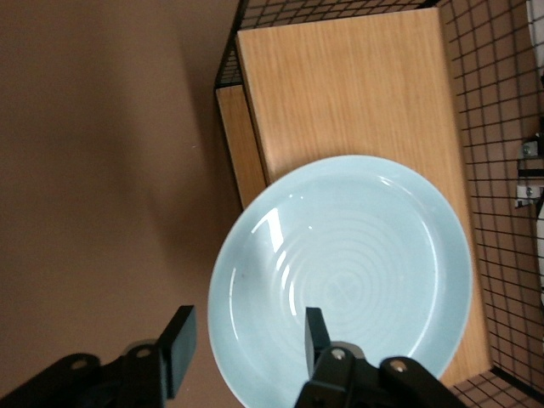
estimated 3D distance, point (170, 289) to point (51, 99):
22.3 centimetres.
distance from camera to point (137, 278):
34.5 centimetres.
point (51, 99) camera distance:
31.5 centimetres.
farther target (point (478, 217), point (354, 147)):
Point (478, 217).
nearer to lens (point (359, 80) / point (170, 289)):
Point (359, 80).
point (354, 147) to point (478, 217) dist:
33.0 centimetres.
